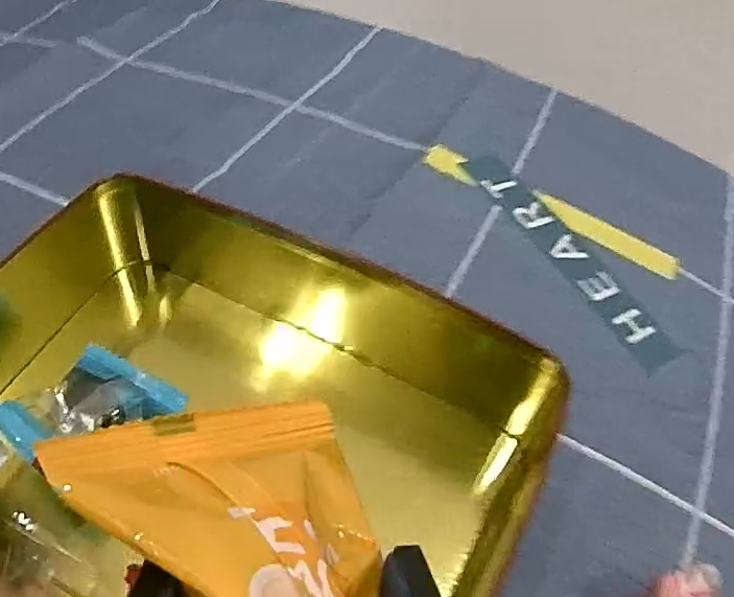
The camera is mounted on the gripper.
estimated depth of the orange snack packet at pixel (252, 535)	98 millimetres.
measured distance the blue-wrapped candy at pixel (96, 399) to the point at (535, 270)	189 millimetres.
camera-to-blue-wrapped candy at pixel (96, 399) distance	178 millimetres.
the gold tin at pixel (325, 317) camera distance	224 millimetres.
